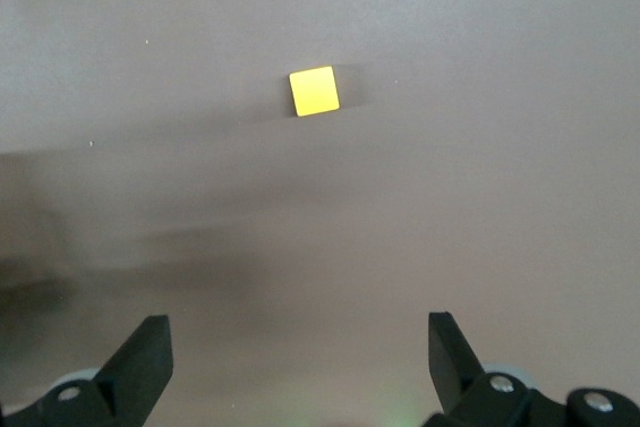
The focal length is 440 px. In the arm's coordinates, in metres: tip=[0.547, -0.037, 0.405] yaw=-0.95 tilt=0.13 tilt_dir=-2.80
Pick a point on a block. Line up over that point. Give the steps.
Block: at (314, 91)
Where the gripper would land: (328, 132)
Gap right in the image ≈ -0.014 m
Gap up in the image ≈ 0.056 m
Image right, in the arm's axes = (cos(yaw), sin(yaw)) = (cos(-0.95), sin(-0.95)) = (0.582, -0.813)
Image up, in the arm's axes = (-sin(yaw), cos(yaw)) = (0.813, 0.582)
Move = gap right × image right + gap up × image up = -0.014 × (0.582, -0.813) + 0.056 × (0.813, 0.582) = (0.037, 0.044) m
New position = tip + move = (0.547, -0.037) + (0.037, 0.044) = (0.584, 0.007) m
Length of the move = √(0.037² + 0.044²) = 0.057 m
Lined up already (within 0.02 m)? 0.057 ≥ 0.02, so no
